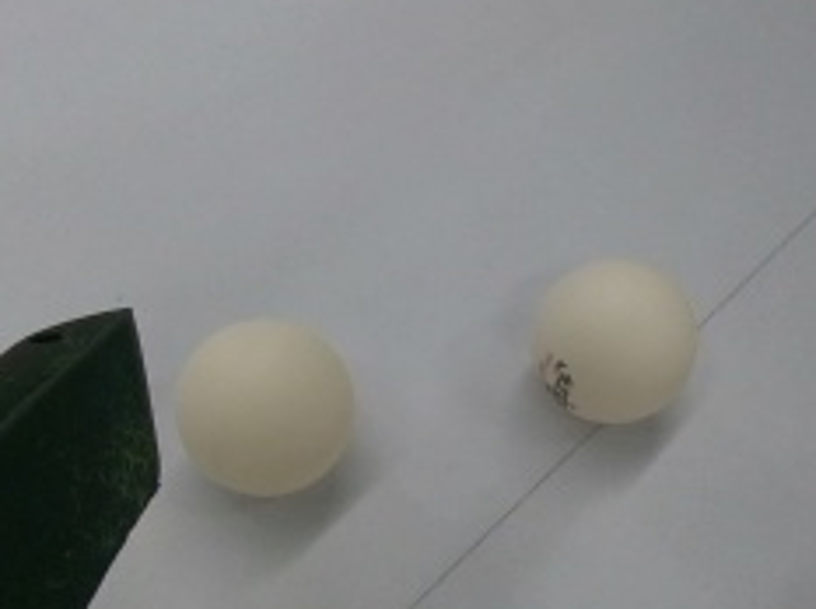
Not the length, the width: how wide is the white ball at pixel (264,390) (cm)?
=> 3.6 cm
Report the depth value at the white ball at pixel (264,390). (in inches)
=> 6.2 in
